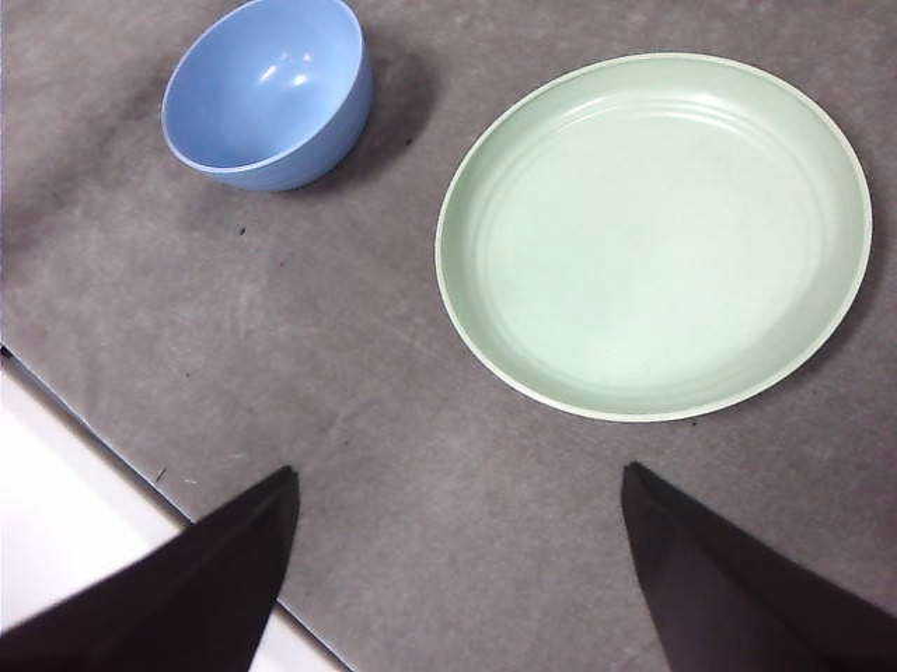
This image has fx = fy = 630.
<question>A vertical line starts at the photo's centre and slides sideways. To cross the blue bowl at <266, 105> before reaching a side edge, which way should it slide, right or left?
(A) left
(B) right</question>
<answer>(A)</answer>
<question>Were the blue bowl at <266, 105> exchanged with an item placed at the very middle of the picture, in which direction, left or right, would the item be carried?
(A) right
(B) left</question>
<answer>(B)</answer>
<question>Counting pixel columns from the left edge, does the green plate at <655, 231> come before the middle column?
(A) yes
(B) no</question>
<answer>(B)</answer>
